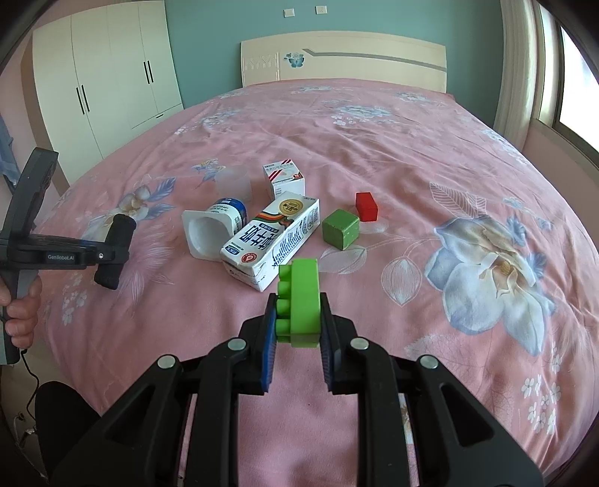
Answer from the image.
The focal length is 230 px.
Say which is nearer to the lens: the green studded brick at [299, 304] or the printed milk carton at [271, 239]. The green studded brick.
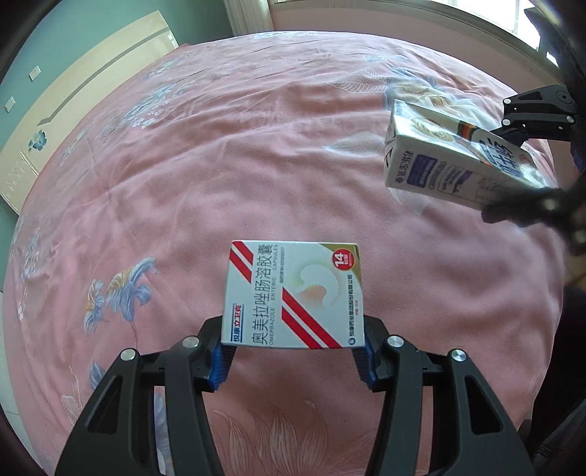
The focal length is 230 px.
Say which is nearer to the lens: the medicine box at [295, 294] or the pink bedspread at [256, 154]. The medicine box.
